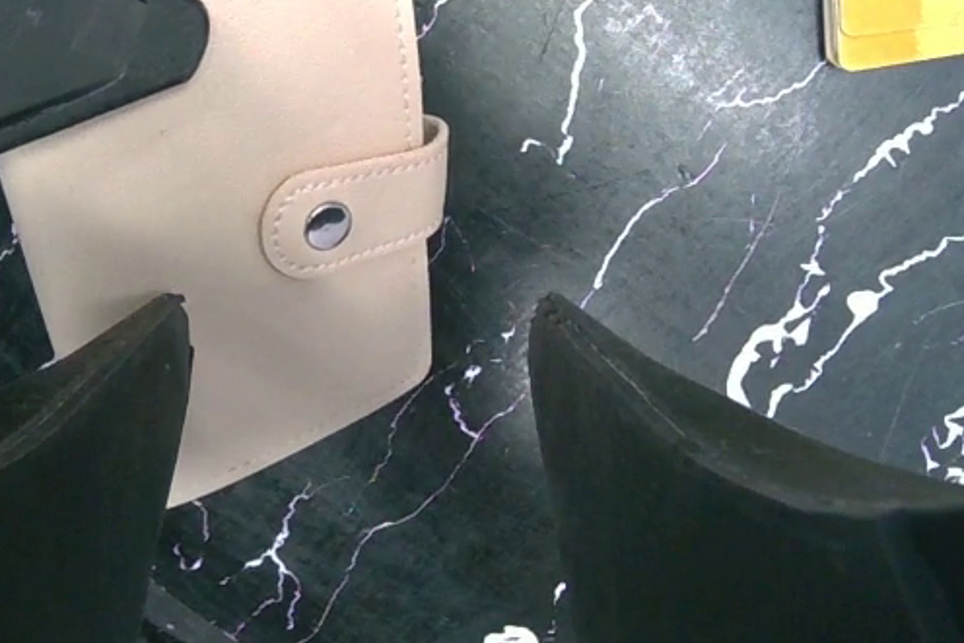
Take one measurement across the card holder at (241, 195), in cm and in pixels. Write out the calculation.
Physical span ~ 8.0 cm
Edge pixels: (26, 259), (446, 160)
Apparent span = sqrt((446 - 26)**2 + (259 - 160)**2) = 432 px
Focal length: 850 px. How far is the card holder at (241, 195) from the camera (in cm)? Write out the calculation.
Depth = focal length * physical span / apparent span = 850 * 8.0 / 432 = 15.7 cm
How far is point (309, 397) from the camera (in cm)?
17.7
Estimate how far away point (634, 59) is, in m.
0.189
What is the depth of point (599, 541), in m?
0.104
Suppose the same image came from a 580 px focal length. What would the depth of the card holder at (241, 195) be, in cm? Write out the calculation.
Depth = focal length * physical span / apparent span = 580 * 8.0 / 432 = 10.7 cm
